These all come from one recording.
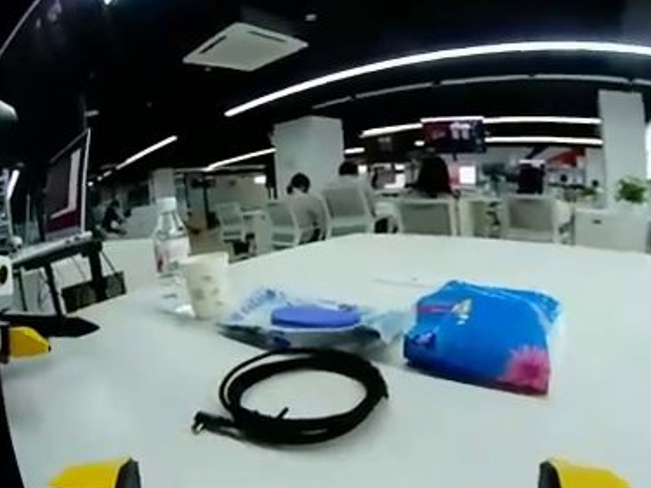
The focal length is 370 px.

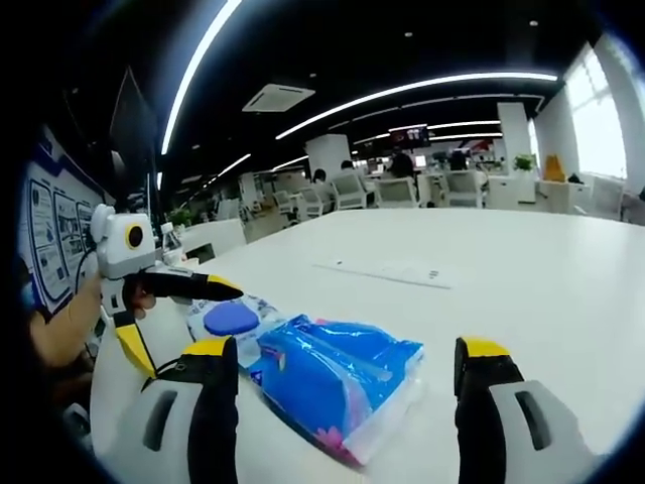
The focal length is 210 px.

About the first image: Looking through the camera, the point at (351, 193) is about 3.43 metres away.
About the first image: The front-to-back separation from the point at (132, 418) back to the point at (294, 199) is 3.44 metres.
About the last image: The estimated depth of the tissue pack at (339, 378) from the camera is 0.11 metres.
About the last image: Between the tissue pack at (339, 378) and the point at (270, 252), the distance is 0.57 metres.
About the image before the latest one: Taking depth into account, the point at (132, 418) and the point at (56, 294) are 1.59 metres apart.
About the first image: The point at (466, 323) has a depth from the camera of 0.29 metres.
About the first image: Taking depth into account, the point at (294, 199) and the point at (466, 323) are 3.47 metres apart.
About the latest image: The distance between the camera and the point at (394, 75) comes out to 2.95 metres.
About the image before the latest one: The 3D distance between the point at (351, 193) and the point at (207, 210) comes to 2.81 metres.
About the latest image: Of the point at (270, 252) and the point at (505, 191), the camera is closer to the point at (270, 252).
